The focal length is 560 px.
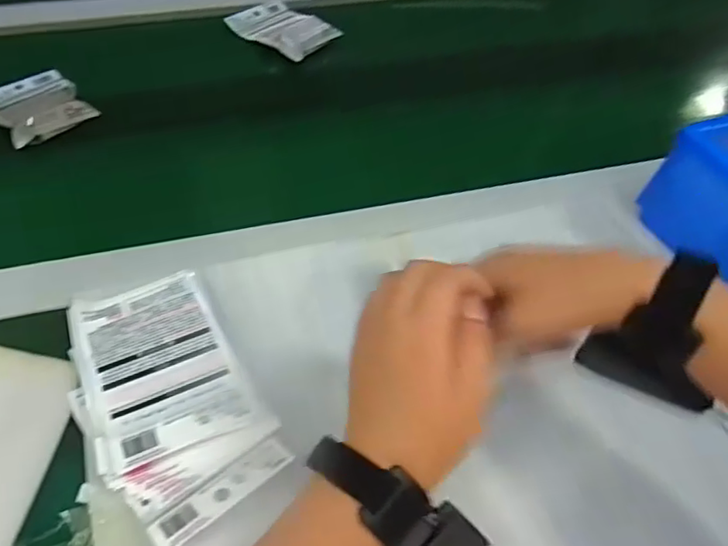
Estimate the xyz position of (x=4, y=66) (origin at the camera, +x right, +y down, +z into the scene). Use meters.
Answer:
(-0.588, -0.336, 0.818)

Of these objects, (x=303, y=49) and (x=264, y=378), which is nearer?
(x=264, y=378)

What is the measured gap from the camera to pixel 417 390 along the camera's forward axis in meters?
0.310

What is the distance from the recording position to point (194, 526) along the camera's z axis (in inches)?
13.04

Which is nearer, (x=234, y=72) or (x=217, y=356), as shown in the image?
(x=217, y=356)

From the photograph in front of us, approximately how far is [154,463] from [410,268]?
8.00 inches

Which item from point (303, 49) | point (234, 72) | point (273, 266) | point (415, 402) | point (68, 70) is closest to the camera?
point (415, 402)

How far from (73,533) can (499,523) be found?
0.269m

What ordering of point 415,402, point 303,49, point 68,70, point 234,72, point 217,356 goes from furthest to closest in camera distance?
point 234,72 > point 68,70 > point 303,49 > point 217,356 > point 415,402

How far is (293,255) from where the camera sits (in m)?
0.489

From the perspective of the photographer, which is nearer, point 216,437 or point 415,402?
point 415,402

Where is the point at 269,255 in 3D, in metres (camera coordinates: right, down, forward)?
(-0.086, -0.015, 0.488)

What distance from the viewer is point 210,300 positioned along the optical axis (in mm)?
432

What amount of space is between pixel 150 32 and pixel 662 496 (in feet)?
3.147

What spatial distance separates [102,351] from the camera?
0.385 m

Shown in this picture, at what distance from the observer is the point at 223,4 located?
28.97 inches

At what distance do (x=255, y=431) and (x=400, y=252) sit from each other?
21.3cm

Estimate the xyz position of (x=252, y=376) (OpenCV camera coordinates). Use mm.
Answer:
(-84, 75, 406)

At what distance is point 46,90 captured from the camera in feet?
1.911

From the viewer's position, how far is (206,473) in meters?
0.358

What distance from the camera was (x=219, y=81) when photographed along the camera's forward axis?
1.023 metres

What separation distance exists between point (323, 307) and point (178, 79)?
29.01 inches

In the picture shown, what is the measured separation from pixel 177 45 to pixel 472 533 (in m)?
0.928
